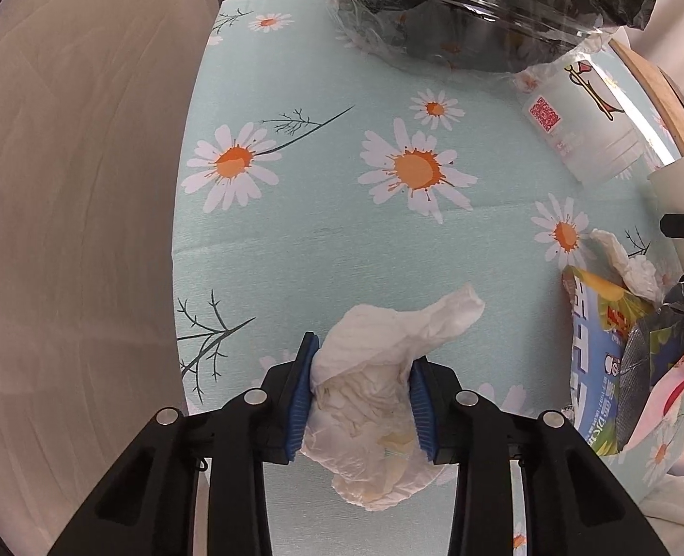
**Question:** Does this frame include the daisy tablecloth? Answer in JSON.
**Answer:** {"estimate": true}

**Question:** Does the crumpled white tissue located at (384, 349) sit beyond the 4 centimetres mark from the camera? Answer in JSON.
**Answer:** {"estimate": true}

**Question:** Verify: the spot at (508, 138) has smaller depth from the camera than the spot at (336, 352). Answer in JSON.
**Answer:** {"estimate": false}

